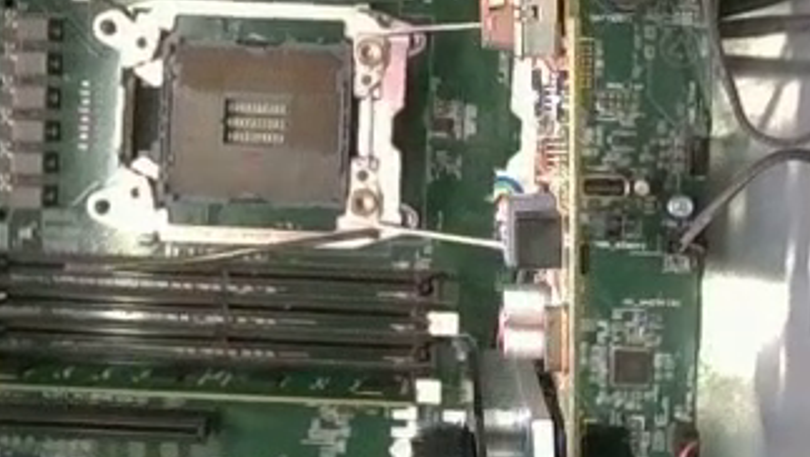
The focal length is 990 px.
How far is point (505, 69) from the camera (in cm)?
31.2
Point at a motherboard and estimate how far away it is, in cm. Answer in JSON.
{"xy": [164, 202], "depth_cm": 30.8}
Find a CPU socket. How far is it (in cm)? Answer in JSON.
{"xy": [264, 124], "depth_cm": 30.9}
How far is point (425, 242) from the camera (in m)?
0.312
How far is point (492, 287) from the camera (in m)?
0.313
